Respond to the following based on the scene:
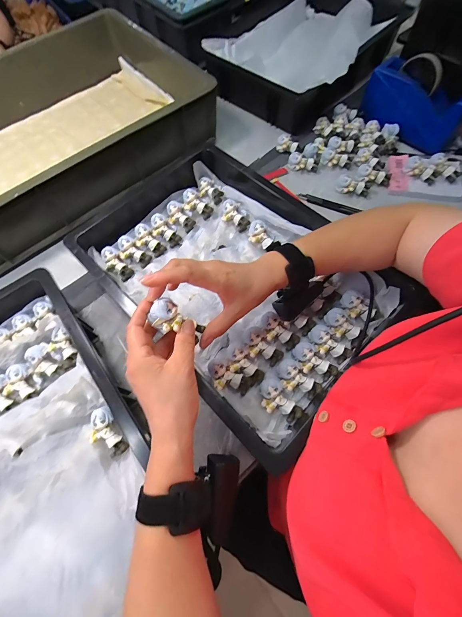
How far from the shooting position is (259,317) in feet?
1.425

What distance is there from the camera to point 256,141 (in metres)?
0.610

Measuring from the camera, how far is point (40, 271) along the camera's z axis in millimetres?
409

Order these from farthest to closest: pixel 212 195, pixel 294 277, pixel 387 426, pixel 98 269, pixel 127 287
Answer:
pixel 212 195
pixel 127 287
pixel 98 269
pixel 294 277
pixel 387 426

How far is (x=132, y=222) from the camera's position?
1.593 feet

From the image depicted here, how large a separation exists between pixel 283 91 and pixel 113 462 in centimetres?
67.9

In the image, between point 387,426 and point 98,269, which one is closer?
point 387,426

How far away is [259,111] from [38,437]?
0.713m

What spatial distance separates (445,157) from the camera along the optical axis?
0.518 m

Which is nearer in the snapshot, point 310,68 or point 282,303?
point 282,303

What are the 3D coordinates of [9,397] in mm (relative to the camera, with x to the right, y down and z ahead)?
(-311, 125, 387)

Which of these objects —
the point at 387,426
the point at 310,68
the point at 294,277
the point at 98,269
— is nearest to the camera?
the point at 387,426

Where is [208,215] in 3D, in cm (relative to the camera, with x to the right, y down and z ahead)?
(-4.1, -17.4, 51.5)

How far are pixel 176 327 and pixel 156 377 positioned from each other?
0.057 m

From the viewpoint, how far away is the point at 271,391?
361mm

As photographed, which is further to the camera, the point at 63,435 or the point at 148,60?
the point at 148,60

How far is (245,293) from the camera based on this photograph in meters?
0.313

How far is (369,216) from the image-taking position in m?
0.352

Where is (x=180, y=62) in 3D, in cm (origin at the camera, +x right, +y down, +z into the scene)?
(-9.7, -47.4, 53.2)

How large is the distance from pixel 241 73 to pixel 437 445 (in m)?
0.671

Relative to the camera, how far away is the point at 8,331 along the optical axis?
0.414m

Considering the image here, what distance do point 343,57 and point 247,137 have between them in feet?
0.708

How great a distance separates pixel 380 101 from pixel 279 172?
0.212 metres
